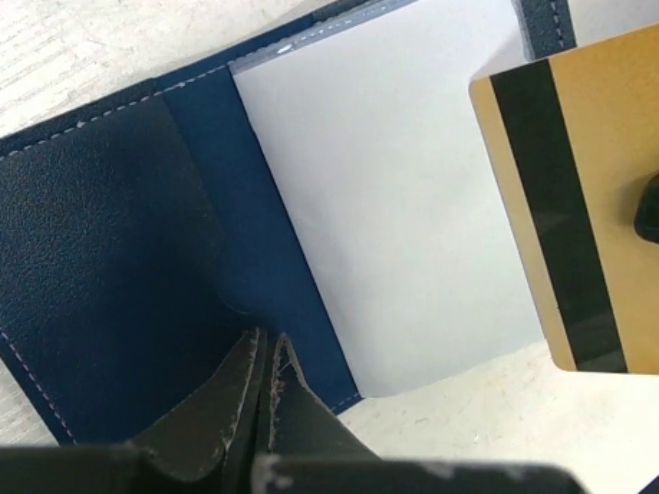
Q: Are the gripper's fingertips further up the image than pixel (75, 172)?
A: No.
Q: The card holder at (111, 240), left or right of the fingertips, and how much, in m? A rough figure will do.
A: 0.04 metres left, more or less.
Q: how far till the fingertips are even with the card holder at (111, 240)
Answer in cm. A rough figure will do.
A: Approx. 1 centimetre.
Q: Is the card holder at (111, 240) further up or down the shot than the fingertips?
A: The card holder at (111, 240) is further up in the shot.
